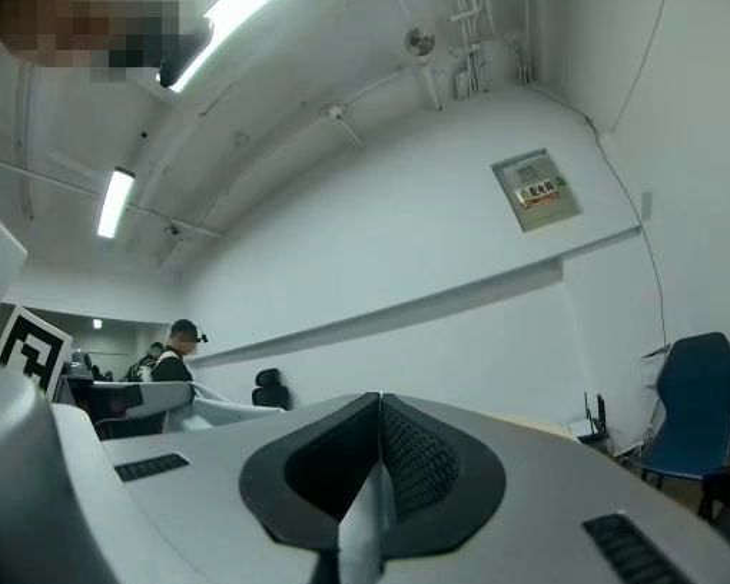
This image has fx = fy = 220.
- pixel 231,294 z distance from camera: 2.31 m
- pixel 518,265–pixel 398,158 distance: 1.20 m
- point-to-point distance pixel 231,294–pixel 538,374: 2.94 m
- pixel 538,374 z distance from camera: 1.05 m
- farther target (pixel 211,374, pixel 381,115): pixel 211,374
